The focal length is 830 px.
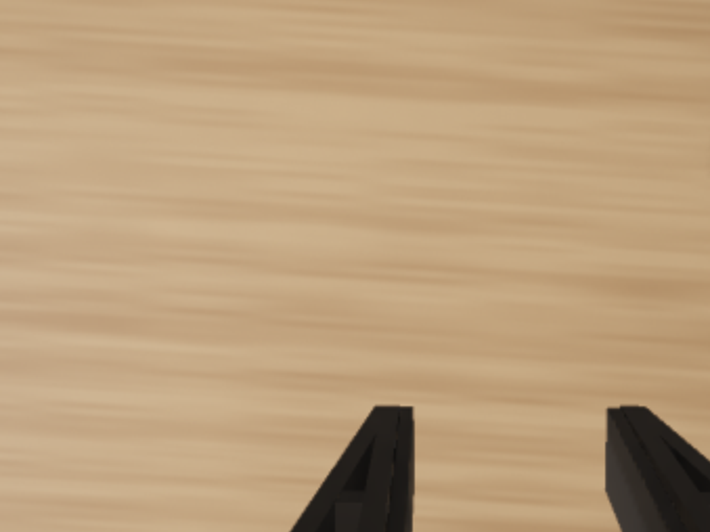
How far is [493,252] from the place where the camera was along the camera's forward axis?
0.22 m

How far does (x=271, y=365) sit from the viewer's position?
23.4 centimetres

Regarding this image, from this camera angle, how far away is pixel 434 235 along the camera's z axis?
22.3cm

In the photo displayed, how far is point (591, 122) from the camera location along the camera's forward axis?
214mm

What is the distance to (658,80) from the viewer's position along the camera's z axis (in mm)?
210

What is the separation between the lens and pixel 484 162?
21.8 centimetres

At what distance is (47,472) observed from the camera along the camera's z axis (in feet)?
0.81

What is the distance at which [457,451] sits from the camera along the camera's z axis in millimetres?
234

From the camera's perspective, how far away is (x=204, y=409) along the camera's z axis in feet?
0.78
